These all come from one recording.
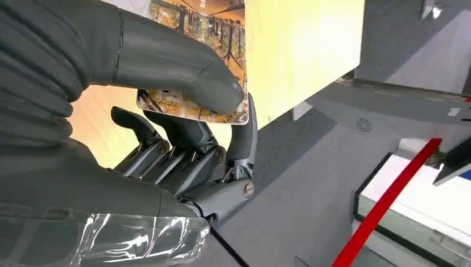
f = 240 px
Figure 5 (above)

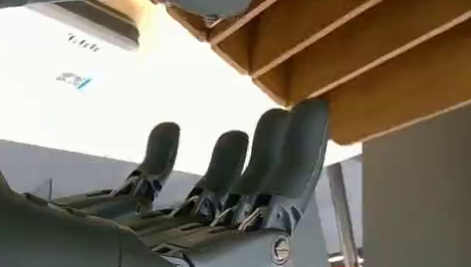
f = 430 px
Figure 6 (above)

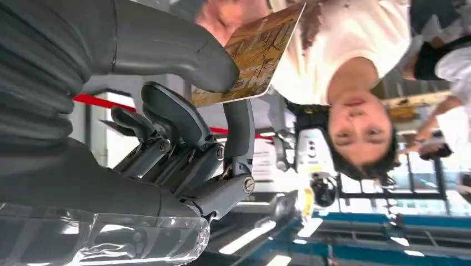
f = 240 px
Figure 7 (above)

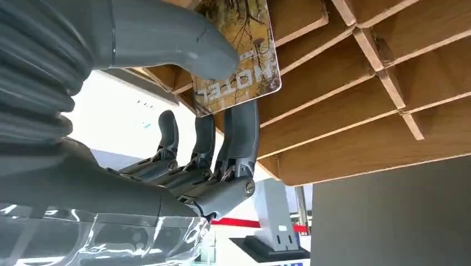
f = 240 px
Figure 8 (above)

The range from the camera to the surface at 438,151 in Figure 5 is 1.12m.
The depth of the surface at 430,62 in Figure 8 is 0.12m.
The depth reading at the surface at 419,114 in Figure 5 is 1.11m.
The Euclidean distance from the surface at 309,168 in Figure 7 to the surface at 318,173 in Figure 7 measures 0.07m.
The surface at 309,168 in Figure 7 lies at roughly 1.56m from the camera.
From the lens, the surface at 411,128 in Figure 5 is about 1.17m away.
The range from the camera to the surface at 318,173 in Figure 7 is 1.54m.
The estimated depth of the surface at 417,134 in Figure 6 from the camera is 0.28m.
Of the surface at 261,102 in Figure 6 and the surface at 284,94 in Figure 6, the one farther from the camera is the surface at 261,102 in Figure 6.
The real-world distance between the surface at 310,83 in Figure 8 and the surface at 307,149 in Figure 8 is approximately 0.06m.
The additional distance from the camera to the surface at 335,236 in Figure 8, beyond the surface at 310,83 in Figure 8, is 0.09m.
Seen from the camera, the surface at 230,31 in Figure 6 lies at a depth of 0.18m.
